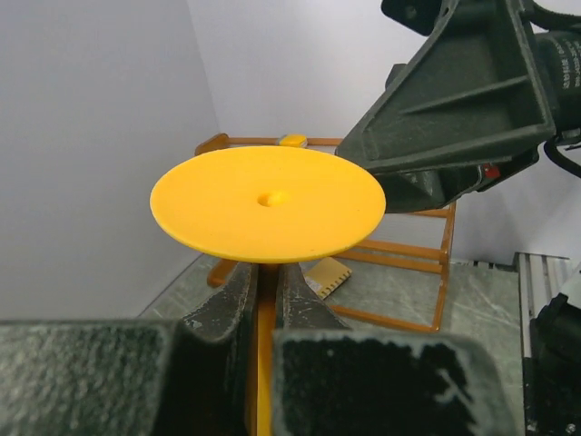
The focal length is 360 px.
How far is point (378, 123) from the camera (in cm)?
14.7
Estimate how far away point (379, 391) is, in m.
0.031
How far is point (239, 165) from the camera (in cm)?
13.2
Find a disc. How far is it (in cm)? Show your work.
Position in the image: (260, 204)
Opposite edges: (151, 204), (385, 204)
Size in the image = 385 - 151 = 234 px
Actual size ~ 6.9 cm
Distance from the camera = focal length * actual size / size in the image = 360 * 6.9 / 234 = 10.6 cm
